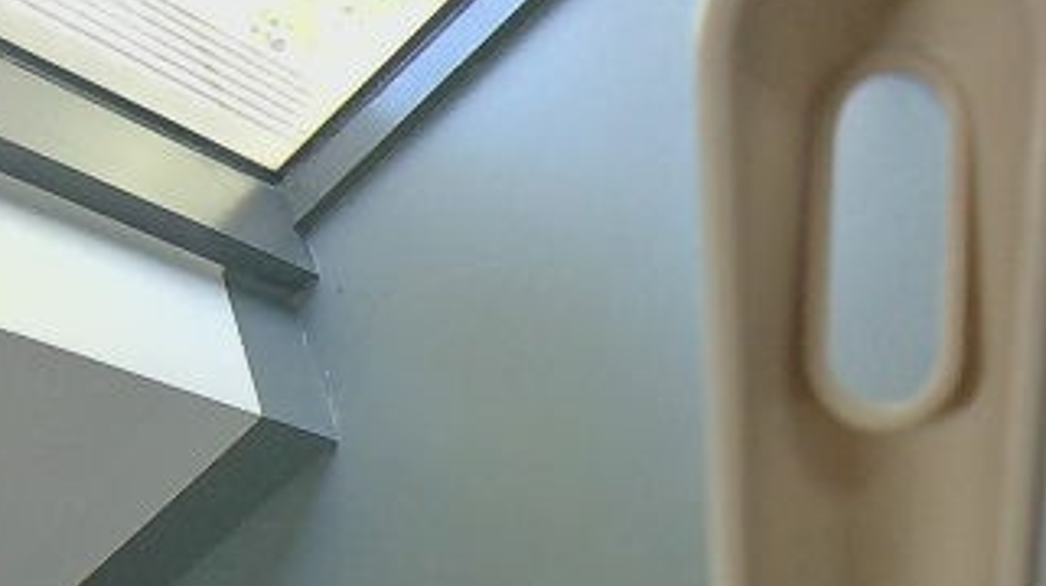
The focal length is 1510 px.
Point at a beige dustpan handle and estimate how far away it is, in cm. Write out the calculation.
Pixel: (878, 529)
Opposite edges: (712, 496), (1037, 511)
Span in the image = sqrt((1037 - 712)^2 + (511 - 496)^2) = 325 px
Actual span: about 2.9 cm
Depth = focal length * actual span / span in the image = 1510 * 2.9 / 325 = 13.5 cm
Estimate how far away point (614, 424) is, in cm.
179.5
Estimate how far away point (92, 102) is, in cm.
211.6
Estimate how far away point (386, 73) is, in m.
2.256
